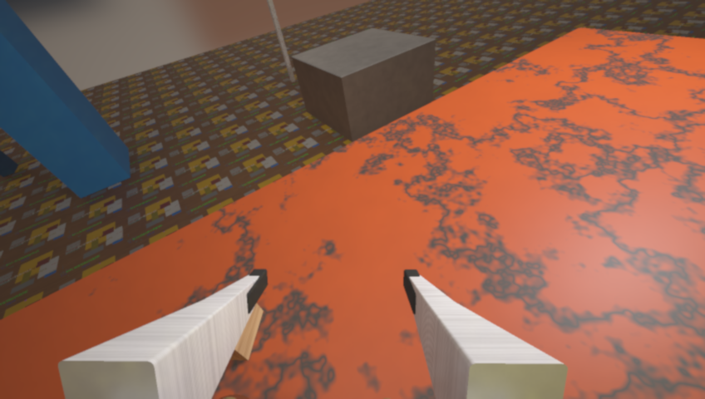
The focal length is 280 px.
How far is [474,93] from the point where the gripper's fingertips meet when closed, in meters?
0.39

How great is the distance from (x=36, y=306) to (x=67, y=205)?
183.4 centimetres

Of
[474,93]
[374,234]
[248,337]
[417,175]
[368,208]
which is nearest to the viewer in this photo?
[248,337]

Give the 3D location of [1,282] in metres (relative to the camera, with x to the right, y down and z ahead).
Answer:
(-1.505, 0.354, 1.190)

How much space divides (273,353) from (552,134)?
14.06 inches

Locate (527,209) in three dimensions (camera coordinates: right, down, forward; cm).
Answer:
(15.5, 0.8, 24.5)

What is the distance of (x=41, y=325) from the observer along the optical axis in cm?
23.4

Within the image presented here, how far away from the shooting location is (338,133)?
5.475 ft

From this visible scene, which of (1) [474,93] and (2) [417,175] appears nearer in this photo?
(2) [417,175]

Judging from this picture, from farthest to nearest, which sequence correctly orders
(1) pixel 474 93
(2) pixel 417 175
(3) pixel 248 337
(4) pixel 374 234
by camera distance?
(1) pixel 474 93 → (2) pixel 417 175 → (4) pixel 374 234 → (3) pixel 248 337

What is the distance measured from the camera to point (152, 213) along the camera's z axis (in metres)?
1.38

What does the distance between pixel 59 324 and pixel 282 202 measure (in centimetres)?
20.9

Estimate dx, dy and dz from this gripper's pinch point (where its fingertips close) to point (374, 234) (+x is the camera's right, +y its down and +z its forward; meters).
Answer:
(0.029, -0.009, 0.105)

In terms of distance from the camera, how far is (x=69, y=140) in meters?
1.42

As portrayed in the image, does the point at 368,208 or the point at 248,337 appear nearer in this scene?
the point at 248,337

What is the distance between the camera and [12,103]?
4.095ft

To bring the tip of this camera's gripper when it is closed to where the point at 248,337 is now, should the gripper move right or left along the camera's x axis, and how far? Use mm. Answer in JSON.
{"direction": "left", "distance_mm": 62}

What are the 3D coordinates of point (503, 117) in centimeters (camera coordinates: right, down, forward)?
(19.4, -10.5, 35.6)

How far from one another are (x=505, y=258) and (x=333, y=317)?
138mm

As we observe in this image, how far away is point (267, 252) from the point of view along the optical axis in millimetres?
254

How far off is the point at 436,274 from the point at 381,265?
0.143 ft

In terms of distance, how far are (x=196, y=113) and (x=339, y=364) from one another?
2.54m

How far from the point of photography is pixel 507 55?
214.0cm

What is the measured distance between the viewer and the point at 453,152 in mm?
320

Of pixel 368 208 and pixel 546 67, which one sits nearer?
pixel 368 208

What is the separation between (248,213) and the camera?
29.7 centimetres
